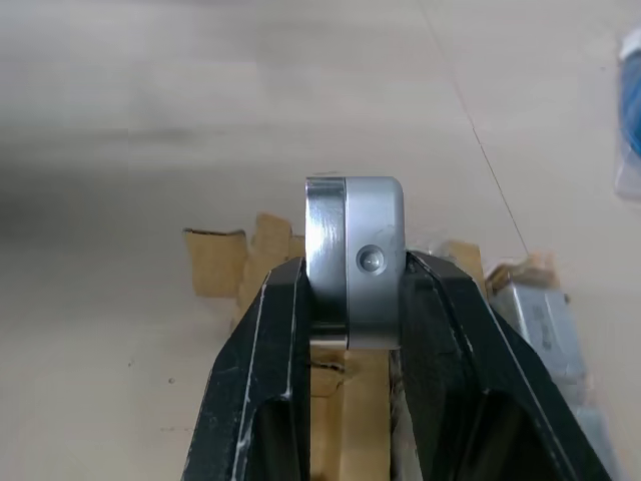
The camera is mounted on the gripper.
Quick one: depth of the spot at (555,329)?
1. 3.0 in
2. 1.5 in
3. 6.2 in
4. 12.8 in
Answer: 3
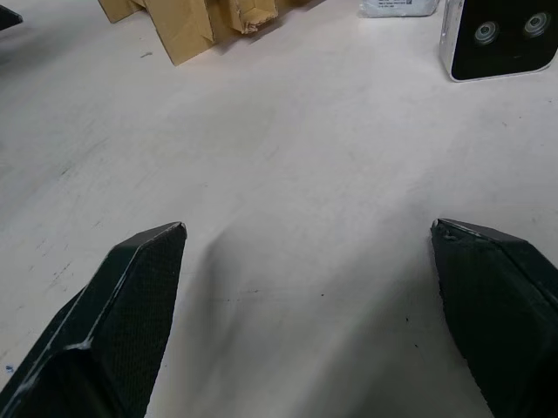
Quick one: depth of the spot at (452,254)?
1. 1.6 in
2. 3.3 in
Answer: 2
